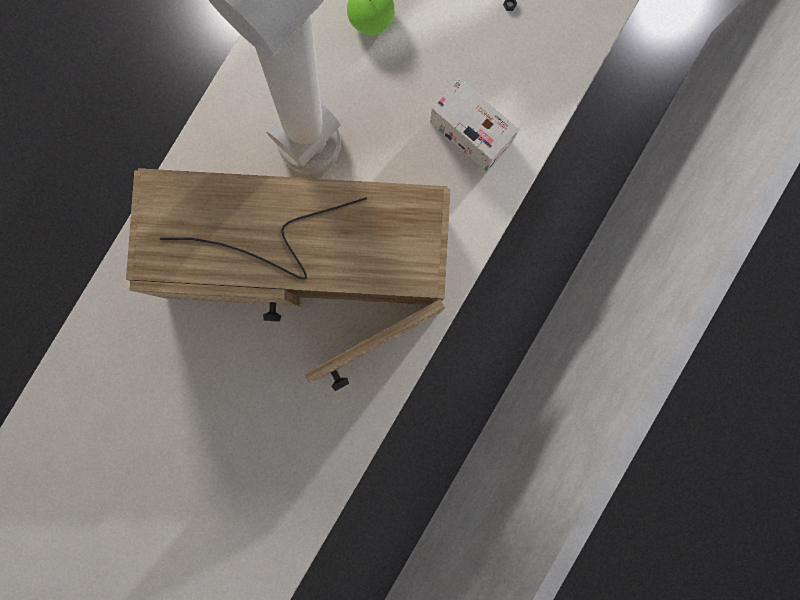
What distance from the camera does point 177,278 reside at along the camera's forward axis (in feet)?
3.761

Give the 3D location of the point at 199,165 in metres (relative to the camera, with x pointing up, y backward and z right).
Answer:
(0.218, -1.348, -0.325)

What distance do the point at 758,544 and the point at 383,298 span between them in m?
1.295

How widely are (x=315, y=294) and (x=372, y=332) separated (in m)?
0.109

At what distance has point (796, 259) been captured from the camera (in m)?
2.076

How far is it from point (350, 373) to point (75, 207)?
3.649 ft

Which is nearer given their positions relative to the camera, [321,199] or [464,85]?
[321,199]

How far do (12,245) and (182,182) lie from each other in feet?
3.745

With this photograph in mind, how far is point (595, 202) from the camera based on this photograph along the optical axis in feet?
6.841

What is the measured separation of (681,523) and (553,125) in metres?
1.164

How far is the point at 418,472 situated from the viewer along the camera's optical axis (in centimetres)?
204.5

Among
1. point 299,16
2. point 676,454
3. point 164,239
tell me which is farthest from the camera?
point 676,454

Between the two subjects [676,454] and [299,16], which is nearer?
[299,16]

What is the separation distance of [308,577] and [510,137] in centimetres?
126.0

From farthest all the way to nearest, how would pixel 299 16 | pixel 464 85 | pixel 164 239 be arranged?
pixel 464 85 → pixel 164 239 → pixel 299 16

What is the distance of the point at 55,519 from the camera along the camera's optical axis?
131.4 cm

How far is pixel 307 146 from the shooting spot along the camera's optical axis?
4.028 ft

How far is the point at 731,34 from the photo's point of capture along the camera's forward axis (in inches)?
70.98

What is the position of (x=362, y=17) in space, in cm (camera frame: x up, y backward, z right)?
(44.1, -129.9, -5.9)

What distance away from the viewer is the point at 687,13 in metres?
2.114

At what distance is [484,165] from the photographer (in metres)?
1.324

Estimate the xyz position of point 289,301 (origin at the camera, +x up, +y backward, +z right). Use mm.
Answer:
(-2, -1204, -160)

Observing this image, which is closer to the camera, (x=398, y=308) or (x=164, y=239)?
(x=164, y=239)
